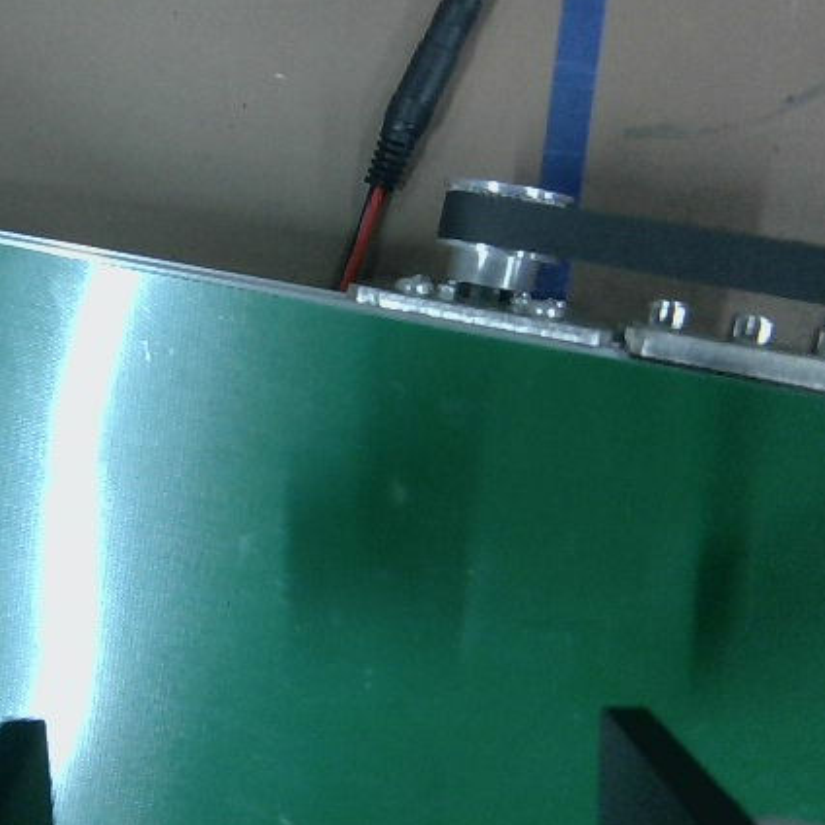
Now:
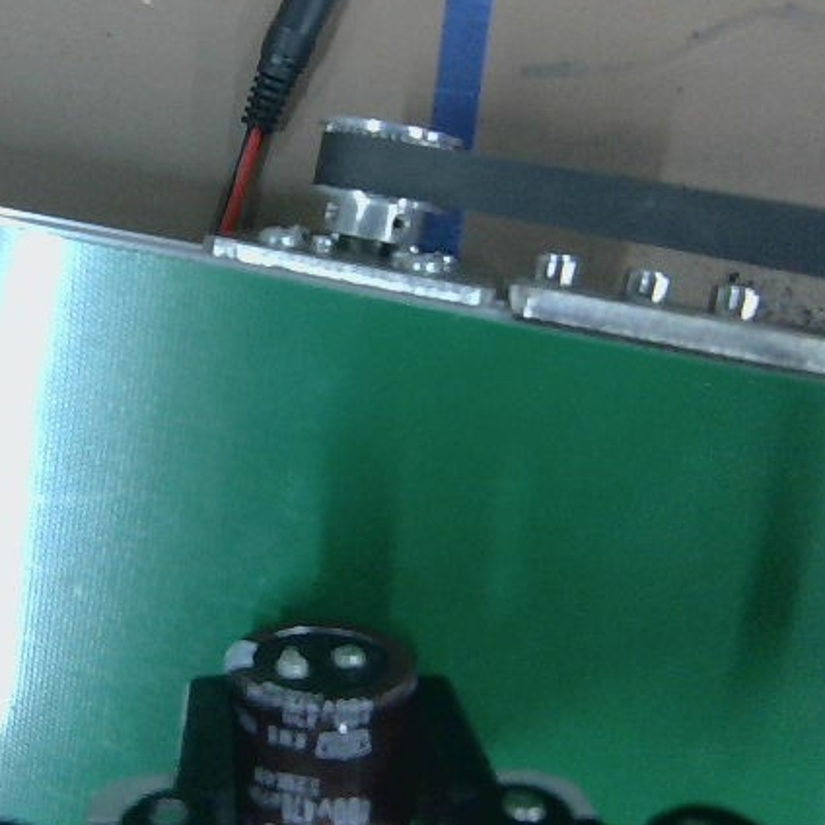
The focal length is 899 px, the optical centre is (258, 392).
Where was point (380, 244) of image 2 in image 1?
[498, 290]
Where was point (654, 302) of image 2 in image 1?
[760, 343]
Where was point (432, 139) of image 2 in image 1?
[548, 197]
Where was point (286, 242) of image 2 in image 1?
[420, 289]
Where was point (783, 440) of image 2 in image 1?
out of view
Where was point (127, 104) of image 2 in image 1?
[259, 165]
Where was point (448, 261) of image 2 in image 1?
[561, 306]
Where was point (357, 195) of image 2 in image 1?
[479, 248]
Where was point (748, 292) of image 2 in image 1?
out of view
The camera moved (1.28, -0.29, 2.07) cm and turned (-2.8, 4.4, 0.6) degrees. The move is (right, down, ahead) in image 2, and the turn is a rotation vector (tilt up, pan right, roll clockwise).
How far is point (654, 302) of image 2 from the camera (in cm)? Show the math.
Match in image 1: (760, 343)
Lens distortion: small
Without the rotation = (760, 343) rotated by (2.8, -4.4, -0.6) degrees = (674, 297)
Disparity in x = 674 - 654 = 20 px
Pixels from centre = 674 - 258 = 416 px
Depth = (focal length * move right - pixels from centre * move ahead) / disparity = (899 * 1.28 - 416 * 2.07) / 20 = (1150.72 - 861.12) / 20 = 289.6 / 20 = 14.5 cm
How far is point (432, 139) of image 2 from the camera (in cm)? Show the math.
Match in image 1: (548, 197)
Lens distortion: small
Without the rotation = (548, 197) rotated by (2.8, -4.4, -0.6) degrees = (474, 153)
Disparity in x = 474 - 432 = 42 px
Pixels from centre = 474 - 258 = 216 px
Depth = (focal length * move right - pixels from centre * move ahead) / disparity = (899 * 1.28 - 216 * 2.07) / 42 = (1150.72 - 447.12) / 42 = 703.6 / 42 = 16.8 cm
